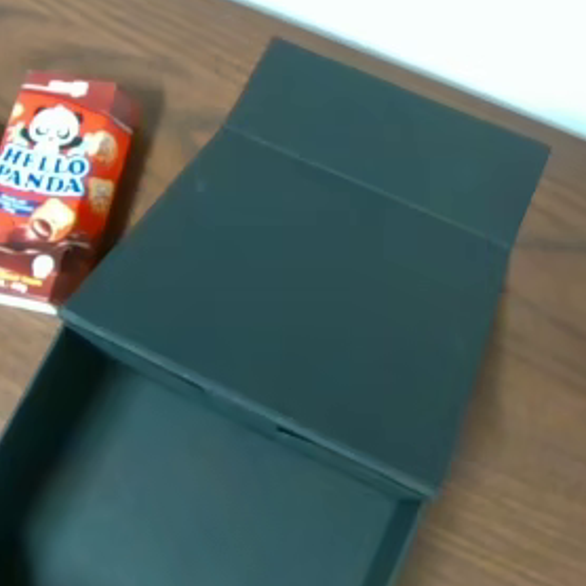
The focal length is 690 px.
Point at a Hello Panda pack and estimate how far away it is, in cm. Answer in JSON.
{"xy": [32, 245], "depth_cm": 39.1}
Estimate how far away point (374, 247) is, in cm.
40.5
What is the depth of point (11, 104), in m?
0.464
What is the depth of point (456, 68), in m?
0.457
